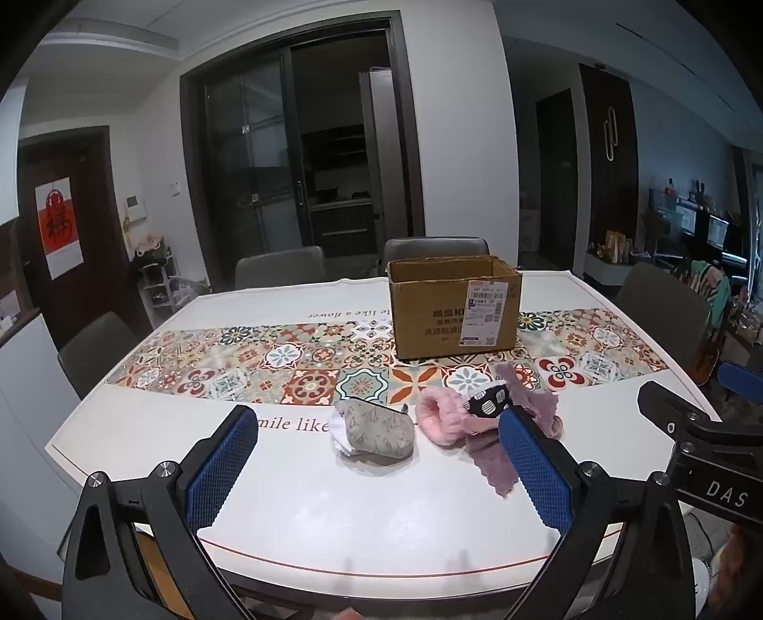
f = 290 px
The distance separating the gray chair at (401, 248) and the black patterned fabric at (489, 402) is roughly 71.5 centimetres.
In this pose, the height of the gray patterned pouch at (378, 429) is 5.7 centimetres.
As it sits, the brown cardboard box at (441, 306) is 14.9 centimetres tall.
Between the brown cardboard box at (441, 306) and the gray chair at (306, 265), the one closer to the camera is the brown cardboard box.
